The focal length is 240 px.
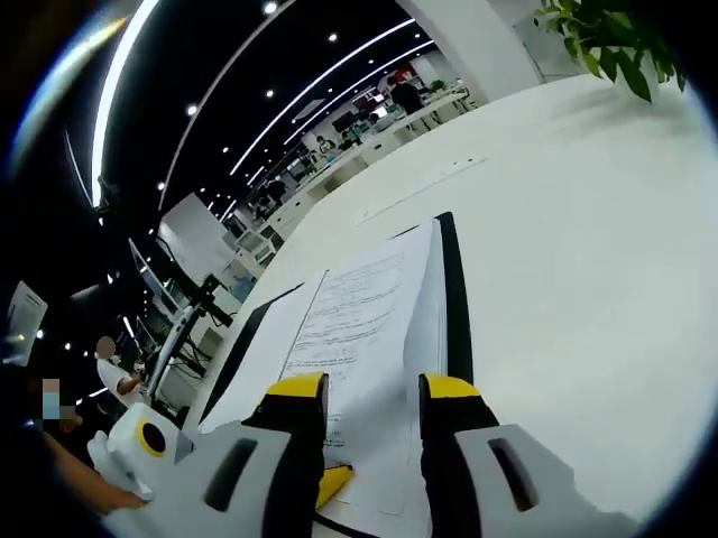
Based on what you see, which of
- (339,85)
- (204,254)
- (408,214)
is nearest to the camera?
(408,214)

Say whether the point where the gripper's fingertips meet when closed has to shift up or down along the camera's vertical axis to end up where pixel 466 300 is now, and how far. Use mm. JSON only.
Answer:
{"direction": "up", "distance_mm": 42}

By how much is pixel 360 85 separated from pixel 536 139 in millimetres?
6873

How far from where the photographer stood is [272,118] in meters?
4.205

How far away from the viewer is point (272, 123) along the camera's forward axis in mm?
4277

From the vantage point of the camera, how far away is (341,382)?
0.174 m

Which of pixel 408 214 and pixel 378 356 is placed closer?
pixel 378 356

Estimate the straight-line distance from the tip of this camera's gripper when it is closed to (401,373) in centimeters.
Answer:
2.7

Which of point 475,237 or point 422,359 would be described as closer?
point 422,359

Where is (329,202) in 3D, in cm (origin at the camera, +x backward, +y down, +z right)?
(-90.1, -28.8, -15.5)

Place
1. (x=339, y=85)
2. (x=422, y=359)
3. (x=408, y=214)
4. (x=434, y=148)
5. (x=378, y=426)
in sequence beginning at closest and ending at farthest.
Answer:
(x=378, y=426), (x=422, y=359), (x=408, y=214), (x=434, y=148), (x=339, y=85)

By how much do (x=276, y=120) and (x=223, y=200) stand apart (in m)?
2.391

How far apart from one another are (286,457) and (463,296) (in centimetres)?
16.0

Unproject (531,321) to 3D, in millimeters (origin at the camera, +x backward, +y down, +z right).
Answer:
(-120, 29, 101)

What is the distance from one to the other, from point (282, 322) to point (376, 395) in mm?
242

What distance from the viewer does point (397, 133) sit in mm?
2019

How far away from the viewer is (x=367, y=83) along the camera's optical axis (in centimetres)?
496.2

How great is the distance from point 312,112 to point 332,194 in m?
5.786

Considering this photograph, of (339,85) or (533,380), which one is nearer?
(533,380)

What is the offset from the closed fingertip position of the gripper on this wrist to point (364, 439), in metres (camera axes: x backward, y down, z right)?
(0.004, 0.041, -0.007)

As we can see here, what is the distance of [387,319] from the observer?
196 millimetres

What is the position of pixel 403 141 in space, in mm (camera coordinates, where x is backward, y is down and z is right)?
(-2109, -1347, 354)

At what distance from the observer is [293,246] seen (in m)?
0.731

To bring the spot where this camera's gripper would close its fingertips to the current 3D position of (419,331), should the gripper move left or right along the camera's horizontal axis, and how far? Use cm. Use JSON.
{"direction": "right", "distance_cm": 3.3}

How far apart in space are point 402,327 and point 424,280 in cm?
4.9

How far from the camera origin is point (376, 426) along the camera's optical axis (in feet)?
0.411

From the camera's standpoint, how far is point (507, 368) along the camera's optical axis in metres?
0.112
